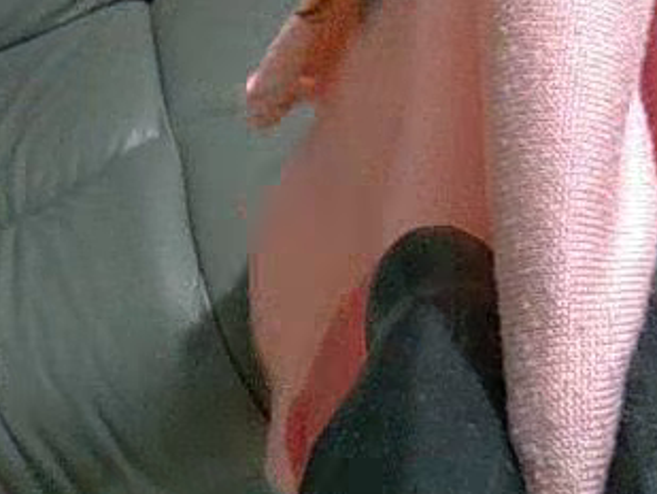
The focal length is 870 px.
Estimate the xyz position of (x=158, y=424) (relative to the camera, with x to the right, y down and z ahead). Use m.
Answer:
(-0.106, 0.112, 0.571)

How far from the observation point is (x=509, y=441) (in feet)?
0.20

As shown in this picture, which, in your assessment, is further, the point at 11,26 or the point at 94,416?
the point at 11,26

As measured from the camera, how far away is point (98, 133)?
0.73 m

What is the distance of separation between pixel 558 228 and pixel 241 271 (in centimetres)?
52.1

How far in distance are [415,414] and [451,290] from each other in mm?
13

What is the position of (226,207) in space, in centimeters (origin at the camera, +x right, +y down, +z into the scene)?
(-7.0, -2.8, 62.1)

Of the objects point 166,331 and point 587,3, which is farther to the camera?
point 166,331

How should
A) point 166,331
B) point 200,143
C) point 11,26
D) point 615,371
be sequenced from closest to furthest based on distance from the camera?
point 615,371
point 166,331
point 200,143
point 11,26

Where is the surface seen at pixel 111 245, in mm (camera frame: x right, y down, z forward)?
(-145, -2, 615)

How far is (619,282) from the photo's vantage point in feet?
0.21

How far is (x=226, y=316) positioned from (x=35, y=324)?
123 mm

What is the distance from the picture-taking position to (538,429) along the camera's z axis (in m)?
0.06

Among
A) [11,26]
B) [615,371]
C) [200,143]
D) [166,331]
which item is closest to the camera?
[615,371]

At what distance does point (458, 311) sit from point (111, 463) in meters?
0.55

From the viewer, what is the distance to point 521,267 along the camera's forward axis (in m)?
0.06

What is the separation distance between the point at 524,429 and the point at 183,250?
21.56 inches

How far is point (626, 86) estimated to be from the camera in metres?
0.07

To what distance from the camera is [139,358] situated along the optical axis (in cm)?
56.1

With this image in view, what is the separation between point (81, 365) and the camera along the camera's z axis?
0.56m

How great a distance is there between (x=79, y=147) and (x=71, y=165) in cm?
2.0

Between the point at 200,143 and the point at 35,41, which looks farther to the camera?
the point at 35,41

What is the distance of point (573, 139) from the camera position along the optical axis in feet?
0.21
